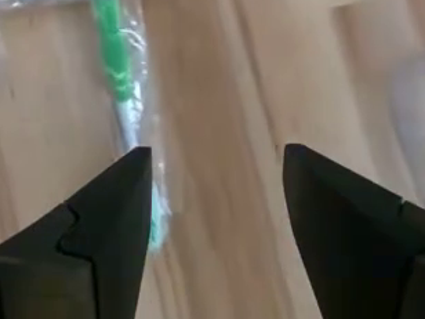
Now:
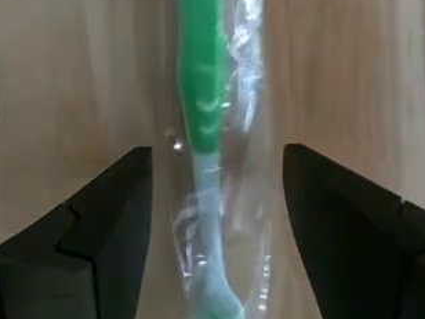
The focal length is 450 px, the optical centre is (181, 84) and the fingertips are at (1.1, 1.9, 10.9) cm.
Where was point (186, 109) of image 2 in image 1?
[109, 79]
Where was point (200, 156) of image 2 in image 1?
[120, 103]
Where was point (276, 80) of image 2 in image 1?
[159, 63]
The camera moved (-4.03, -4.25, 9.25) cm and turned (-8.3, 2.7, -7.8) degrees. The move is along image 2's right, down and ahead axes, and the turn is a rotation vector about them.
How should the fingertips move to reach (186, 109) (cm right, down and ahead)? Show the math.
Match in image 1: (109, 79)
Lens distortion: small
Corrected for the turn = (109, 79) rotated by (8.3, -2.7, 7.8) degrees = (92, 2)
Shift in y = 2 - 109 = -107 px
Pixels from centre = 2 - 84 = -82 px
Depth = (focal length · move down - pixels from centre · move ahead) / shift = (450 · (-4.25) - (-82) · 9.25) / (-107) = (-1912.5 - (-758.5)) / (-107) = -1154 / (-107) = 10.8 cm
Right of the camera = (x - centre x) · depth / focal length = (186 - 181) · 10.8 / 450 = 0.1 cm
Down from the camera = (y - centre y) · depth / focal length = (109 - 84) · 10.8 / 450 = 0.6 cm
From the fingertips = (right, down, depth) - fingertips = (0.1, 0.6, 10.8) - (1.1, 1.9, 10.9) = (-1.0, -1.3, -0.1) cm
If I closed now, would that point be between the fingertips? maybe
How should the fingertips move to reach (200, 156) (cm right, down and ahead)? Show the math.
Match in image 1: (120, 103)
Lens distortion: small
Corrected for the turn = (120, 103) rotated by (8.3, -2.7, 7.8) degrees = (100, 28)
Shift in y = 28 - 156 = -128 px
Pixels from centre = 28 - 84 = -56 px
Depth = (focal length · move down - pixels from centre · move ahead) / shift = (450 · (-4.25) - (-56) · 9.25) / (-128) = (-1912.5 - (-518)) / (-128) = -1394.5 / (-128) = 10.9 cm
Right of the camera = (x - centre x) · depth / focal length = (200 - 181) · 10.9 / 450 = 0.5 cm
Down from the camera = (y - centre y) · depth / focal length = (156 - 84) · 10.9 / 450 = 1.7 cm
From the fingertips = (right, down, depth) - fingertips = (0.5, 1.7, 10.9) - (1.1, 1.9, 10.9) = (-0.6, -0.2, 0.0) cm
If I closed now, would that point be between the fingertips? yes
